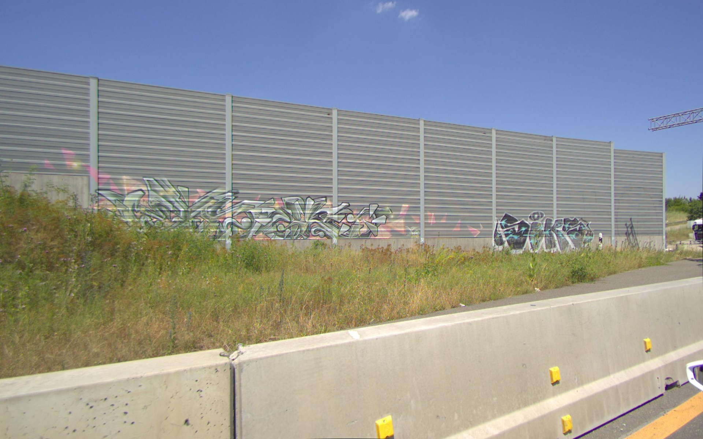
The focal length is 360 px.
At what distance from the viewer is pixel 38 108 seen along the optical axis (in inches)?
423

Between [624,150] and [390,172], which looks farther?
[624,150]

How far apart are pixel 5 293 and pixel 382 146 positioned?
12307mm

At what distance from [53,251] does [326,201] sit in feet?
29.1

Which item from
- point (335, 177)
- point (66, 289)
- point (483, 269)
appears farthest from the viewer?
point (335, 177)

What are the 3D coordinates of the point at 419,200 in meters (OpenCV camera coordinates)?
(2.83, -0.90, 15.74)

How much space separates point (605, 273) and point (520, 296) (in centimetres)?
568

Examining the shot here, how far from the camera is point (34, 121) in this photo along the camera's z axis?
35.1 feet

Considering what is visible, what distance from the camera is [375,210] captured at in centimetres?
1490

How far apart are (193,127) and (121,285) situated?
7752mm

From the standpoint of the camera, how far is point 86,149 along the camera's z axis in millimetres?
11196

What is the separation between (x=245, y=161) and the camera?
13.0 m

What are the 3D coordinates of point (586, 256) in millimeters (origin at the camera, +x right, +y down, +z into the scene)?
(7637, 1094, 11852)

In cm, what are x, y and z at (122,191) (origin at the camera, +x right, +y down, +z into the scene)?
(-743, -93, 1154)

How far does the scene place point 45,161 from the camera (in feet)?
35.5

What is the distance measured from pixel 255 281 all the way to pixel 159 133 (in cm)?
754

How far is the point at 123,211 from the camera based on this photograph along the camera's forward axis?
11601mm

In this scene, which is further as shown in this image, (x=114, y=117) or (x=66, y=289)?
(x=114, y=117)

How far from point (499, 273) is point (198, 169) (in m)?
10.0

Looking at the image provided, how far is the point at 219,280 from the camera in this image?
677cm

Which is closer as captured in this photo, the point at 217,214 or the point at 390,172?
the point at 217,214

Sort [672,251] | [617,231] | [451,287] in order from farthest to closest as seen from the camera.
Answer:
[617,231] > [672,251] > [451,287]

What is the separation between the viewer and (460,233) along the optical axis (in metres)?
16.5
